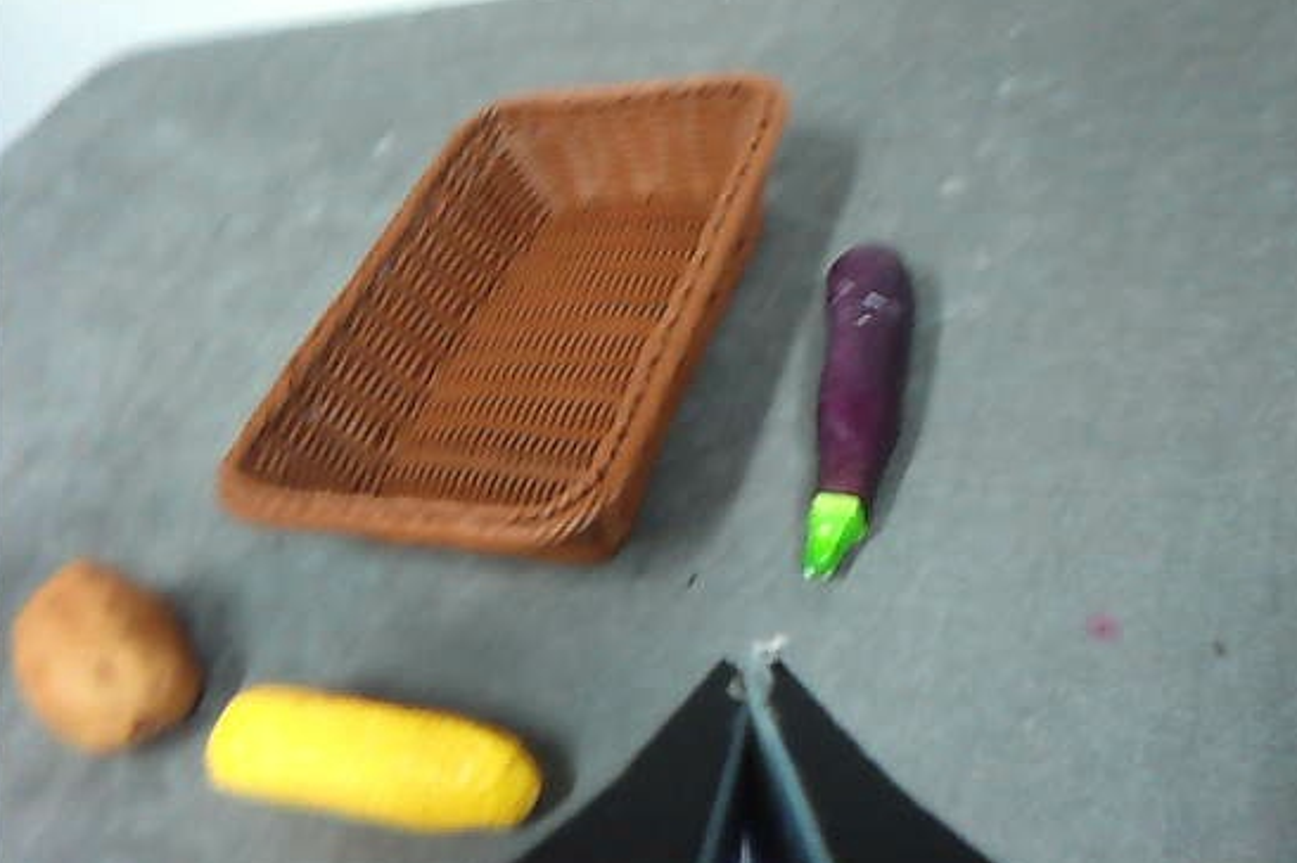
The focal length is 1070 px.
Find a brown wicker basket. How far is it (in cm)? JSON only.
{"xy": [484, 394], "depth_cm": 52.8}
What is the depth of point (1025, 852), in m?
0.33
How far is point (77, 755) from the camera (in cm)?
45.3
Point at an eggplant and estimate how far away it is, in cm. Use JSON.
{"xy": [869, 302], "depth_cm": 44.7}
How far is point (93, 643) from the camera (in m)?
0.43
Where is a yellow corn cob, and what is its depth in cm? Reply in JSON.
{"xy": [356, 757], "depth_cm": 37.6}
